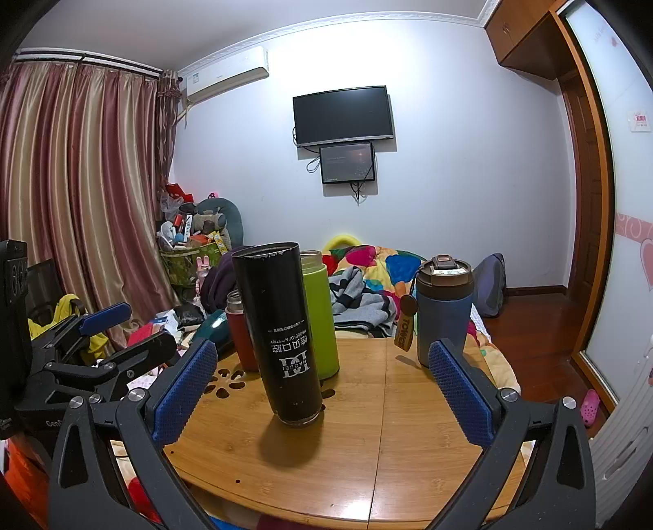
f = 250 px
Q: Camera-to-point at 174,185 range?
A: 198 centimetres
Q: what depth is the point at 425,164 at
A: 165 centimetres
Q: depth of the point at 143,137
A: 161 centimetres
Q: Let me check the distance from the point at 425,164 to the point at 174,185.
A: 218 centimetres
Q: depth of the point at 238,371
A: 38 centimetres
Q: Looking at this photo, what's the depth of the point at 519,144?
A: 136 centimetres
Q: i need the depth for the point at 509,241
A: 164 centimetres
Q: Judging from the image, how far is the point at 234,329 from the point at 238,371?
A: 8 centimetres
